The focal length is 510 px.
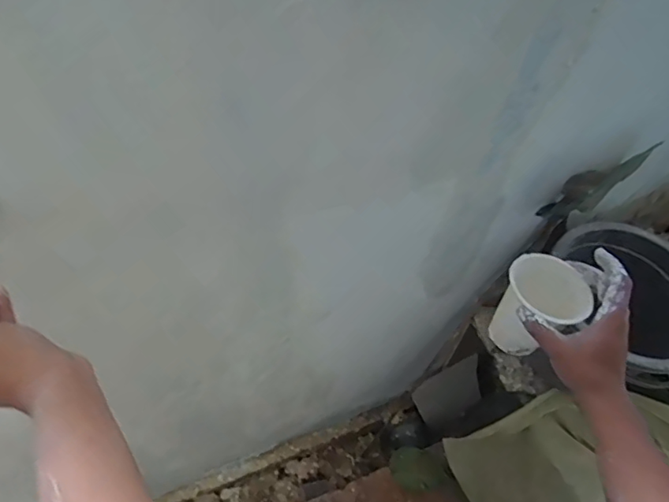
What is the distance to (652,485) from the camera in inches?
17.68

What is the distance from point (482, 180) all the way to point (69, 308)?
58.3 centimetres

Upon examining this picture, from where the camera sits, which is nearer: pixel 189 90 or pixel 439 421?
pixel 189 90

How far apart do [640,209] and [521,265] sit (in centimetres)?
74.0

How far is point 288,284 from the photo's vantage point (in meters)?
0.79

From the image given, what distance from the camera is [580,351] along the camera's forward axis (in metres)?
0.50

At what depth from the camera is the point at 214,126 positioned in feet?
1.66

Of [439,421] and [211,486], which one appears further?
[439,421]

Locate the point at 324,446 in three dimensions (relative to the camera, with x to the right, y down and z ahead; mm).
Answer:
(-31, 613, 1571)

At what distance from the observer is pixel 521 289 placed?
1.766 feet

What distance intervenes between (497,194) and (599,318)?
0.37 m

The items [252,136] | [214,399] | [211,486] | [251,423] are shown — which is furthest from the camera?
[211,486]

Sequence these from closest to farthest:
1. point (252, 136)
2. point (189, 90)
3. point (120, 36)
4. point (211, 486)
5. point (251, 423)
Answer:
point (120, 36) → point (189, 90) → point (252, 136) → point (251, 423) → point (211, 486)

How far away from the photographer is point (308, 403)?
4.137 feet

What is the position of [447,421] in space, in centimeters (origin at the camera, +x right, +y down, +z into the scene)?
(36.4, 54.7, 161.3)

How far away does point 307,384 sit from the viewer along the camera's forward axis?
3.807 feet

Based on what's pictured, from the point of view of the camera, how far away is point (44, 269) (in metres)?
0.56

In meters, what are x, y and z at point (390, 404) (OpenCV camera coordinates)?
(0.178, 0.486, 1.587)

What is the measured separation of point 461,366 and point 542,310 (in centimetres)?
103.8

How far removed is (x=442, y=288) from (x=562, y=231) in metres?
0.25

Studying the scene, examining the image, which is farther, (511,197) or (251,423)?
(251,423)

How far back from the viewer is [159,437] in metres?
1.07

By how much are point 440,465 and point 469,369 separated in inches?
11.47
